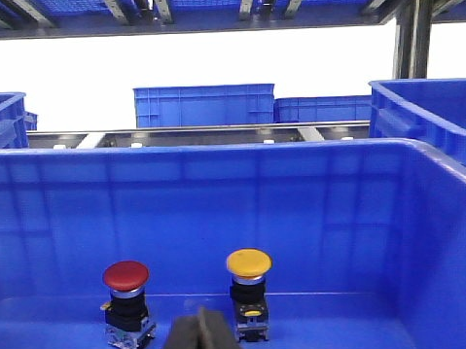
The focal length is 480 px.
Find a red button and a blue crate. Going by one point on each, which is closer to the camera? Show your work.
Red button: at (125, 276), depth ≈ 38.9 cm
Blue crate: at (230, 104), depth ≈ 132.8 cm
Depths: 38.9 < 132.8
Closer: red button
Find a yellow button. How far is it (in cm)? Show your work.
Position in the image: (247, 261)
Edges: (227, 263), (271, 263)
Size in the image = 271 - 227 = 44 px
True size ≈ 3.7 cm
Distance = focal length · true size / size in the image = 480 · 3.7 / 44 = 40.4 cm
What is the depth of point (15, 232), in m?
0.460
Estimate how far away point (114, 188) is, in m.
0.437
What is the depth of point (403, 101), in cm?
57.4
